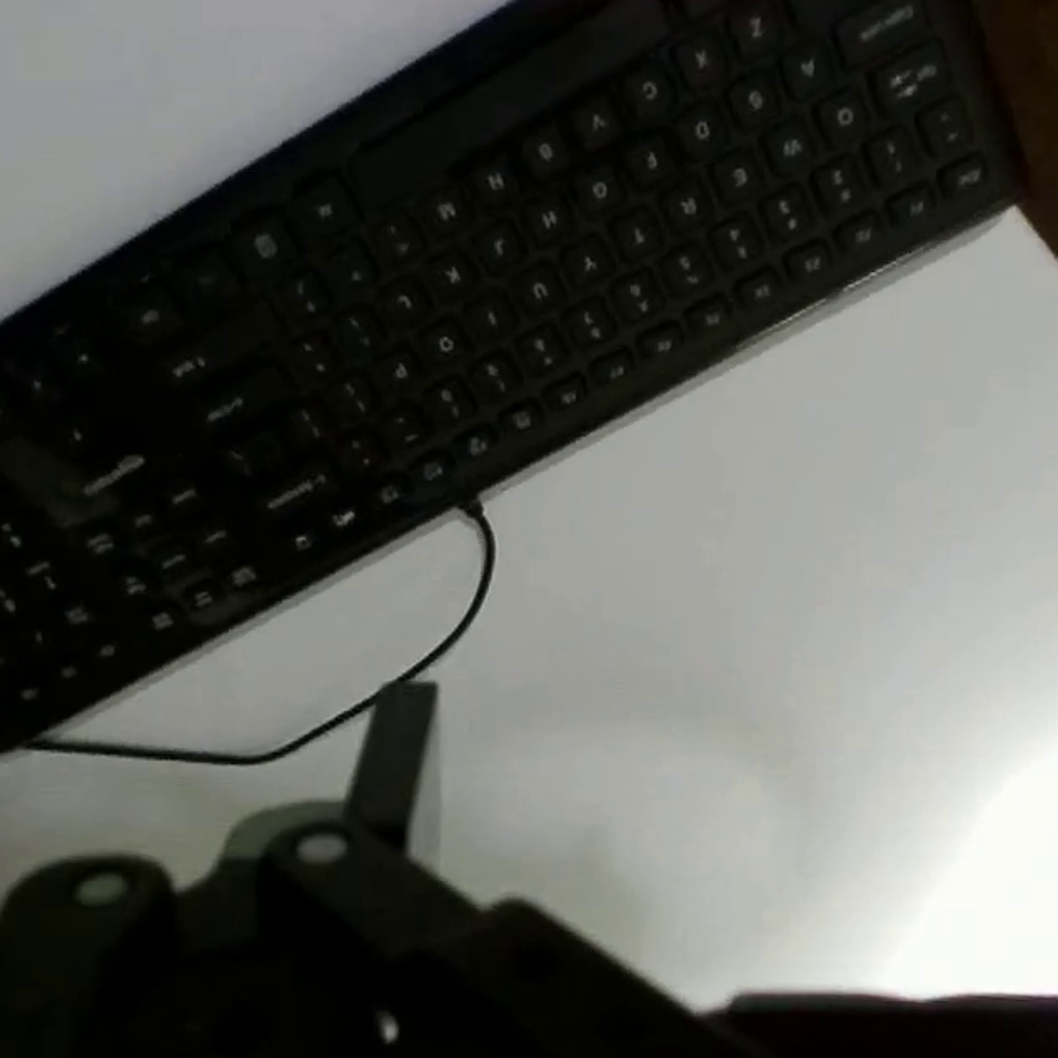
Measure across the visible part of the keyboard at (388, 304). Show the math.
Actual size ≈ 13.5 cm
Edges: (297, 137), (489, 487)
Size in pixels = √((489 - 297)² + (487 - 137)²) = 399 px
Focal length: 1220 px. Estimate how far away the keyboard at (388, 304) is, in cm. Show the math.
Depth = focal length × actual size / size in pixels = 1220 × 13.5 / 399 = 41.3 cm
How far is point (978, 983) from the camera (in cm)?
61.6
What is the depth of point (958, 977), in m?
0.614
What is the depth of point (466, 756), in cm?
53.9
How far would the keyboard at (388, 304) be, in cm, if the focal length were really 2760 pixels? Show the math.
Depth = focal length × actual size / size in pixels = 2760 × 13.5 / 399 = 93.4 cm
